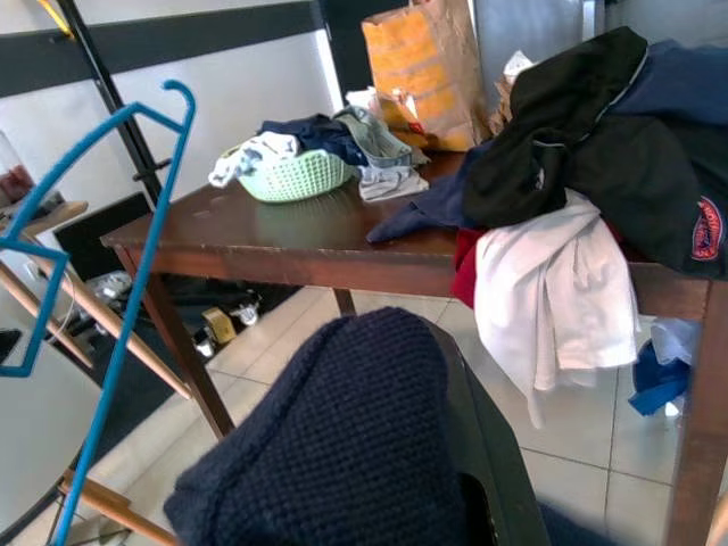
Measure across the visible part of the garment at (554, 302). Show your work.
Real size ≈ 15.7 cm
Opposite edges: (513, 227), (592, 371)
Apparent size = √((592 − 513)² + (371 − 227)²) = 164 px
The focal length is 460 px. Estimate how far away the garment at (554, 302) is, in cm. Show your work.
Depth = focal length × real size / apparent size = 460 × 15.7 / 164 = 44.0 cm
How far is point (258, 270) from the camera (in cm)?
67.7
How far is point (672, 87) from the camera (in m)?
0.431
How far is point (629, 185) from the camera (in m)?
0.398
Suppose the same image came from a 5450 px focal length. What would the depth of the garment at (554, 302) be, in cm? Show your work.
Depth = focal length × real size / apparent size = 5450 × 15.7 / 164 = 521.7 cm
